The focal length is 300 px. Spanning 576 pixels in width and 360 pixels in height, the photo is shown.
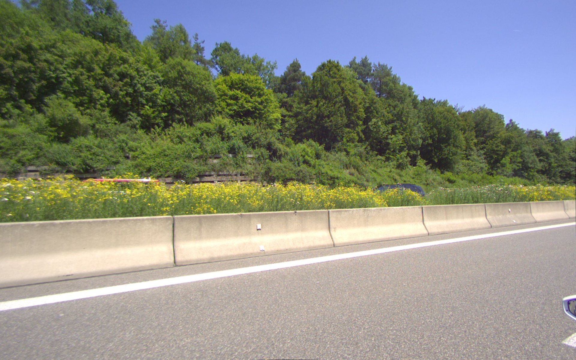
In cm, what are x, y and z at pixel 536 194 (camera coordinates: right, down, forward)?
(1148, 56, 1377)

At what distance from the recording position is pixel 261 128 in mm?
33202

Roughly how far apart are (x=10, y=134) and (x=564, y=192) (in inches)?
1396

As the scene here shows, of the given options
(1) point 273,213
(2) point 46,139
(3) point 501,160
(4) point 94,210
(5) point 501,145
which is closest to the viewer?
(4) point 94,210

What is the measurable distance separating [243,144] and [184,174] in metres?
7.08

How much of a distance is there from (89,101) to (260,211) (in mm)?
29601

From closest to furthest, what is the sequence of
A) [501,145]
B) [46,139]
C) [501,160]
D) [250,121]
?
1. [46,139]
2. [250,121]
3. [501,160]
4. [501,145]

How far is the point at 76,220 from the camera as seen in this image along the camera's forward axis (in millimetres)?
4573

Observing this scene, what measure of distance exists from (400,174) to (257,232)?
1720 inches

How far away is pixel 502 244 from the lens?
7.17 metres

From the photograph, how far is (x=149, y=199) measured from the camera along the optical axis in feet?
18.7

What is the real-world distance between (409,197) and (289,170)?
23032 millimetres

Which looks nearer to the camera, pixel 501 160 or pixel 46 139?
pixel 46 139

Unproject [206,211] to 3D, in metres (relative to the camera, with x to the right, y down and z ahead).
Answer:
(-1.63, 0.56, 5.78)

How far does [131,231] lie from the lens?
16.1 feet

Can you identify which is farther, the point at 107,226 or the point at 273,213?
the point at 273,213

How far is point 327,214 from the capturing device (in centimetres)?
706

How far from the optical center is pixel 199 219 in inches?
219

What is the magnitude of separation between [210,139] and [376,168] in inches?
1016

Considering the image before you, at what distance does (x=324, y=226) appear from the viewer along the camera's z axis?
7005 mm

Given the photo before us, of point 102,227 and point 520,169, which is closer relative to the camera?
point 102,227

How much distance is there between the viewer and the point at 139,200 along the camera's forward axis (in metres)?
5.47

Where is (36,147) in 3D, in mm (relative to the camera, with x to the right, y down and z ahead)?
(-19213, -2553, 22393)
